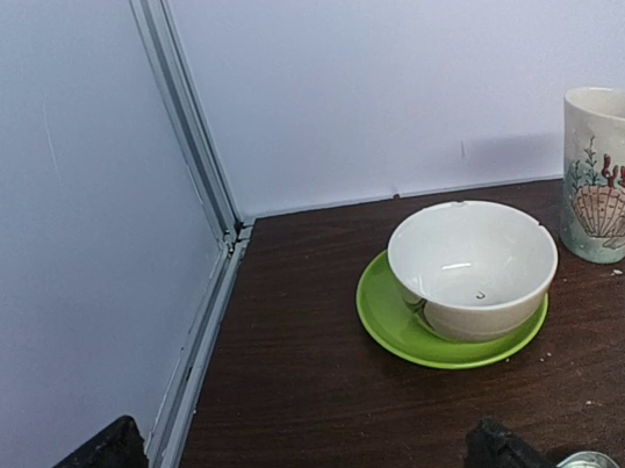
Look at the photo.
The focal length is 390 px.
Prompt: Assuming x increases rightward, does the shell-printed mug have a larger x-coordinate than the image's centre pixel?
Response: yes

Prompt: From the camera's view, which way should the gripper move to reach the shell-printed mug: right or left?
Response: right

